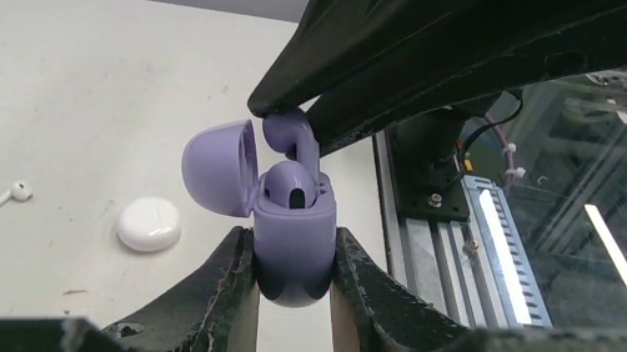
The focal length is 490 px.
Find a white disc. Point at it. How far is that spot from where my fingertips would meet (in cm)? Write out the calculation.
Where the fingertips would meet: pixel (295, 239), depth ≈ 14.9 cm
White disc: pixel (149, 224), depth ≈ 37.8 cm
Ahead = object depth - fingertip depth = 37.8 - 14.9 = 22.9 cm
Right of the fingertips ≈ -11.3 cm
Down from the fingertips ≈ 1.6 cm
Total distance = √(ahead² + right² + down²) = √(22.9² + (-11.3)² + 1.6²) = 25.6 cm
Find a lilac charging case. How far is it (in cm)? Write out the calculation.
Position in the image: (290, 200)
Opposite edges: (236, 122), (300, 306)
Apparent span = √((300 - 236)² + (306 - 122)²) = 195 px
Real span ≈ 4.8 cm
Depth = focal length × real span / apparent span = 490 × 4.8 / 195 = 12.1 cm
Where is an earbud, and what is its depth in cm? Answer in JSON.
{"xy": [18, 192], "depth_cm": 39.5}
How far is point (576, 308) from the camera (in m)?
0.401
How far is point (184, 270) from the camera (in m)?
0.374
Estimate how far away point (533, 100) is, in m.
0.653
